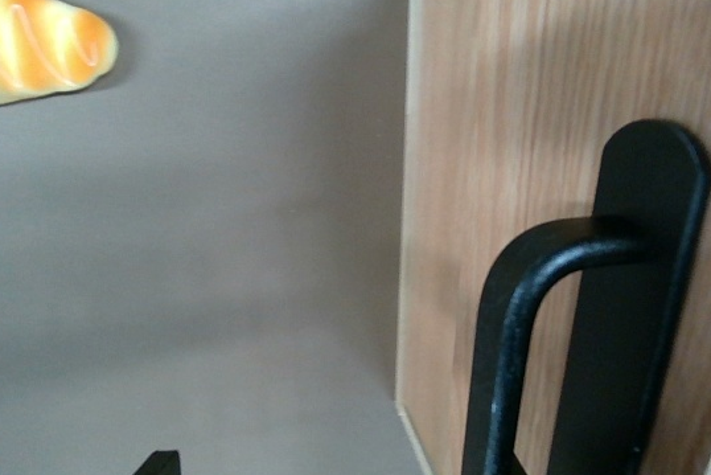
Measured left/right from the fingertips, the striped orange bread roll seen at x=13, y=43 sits 6.6 in to the left.
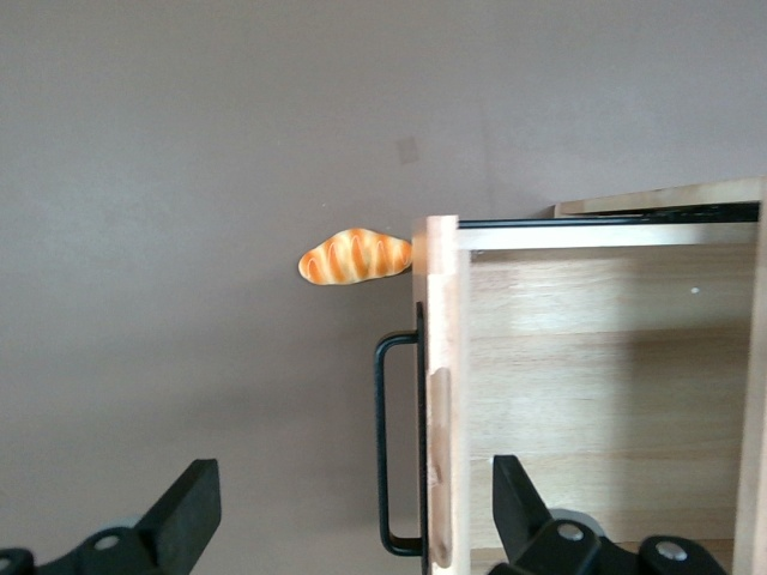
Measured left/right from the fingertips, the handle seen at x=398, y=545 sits 0.8 in to the right.
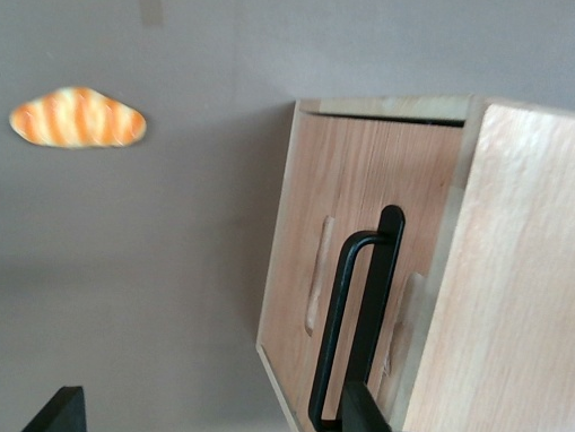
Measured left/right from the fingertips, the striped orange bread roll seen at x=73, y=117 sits 6.4 in to the left.
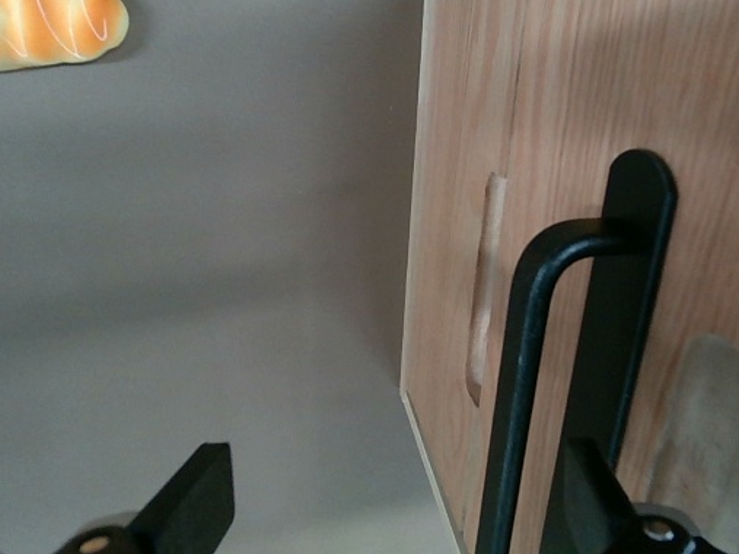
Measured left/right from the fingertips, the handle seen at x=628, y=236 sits 2.5 in to the right.
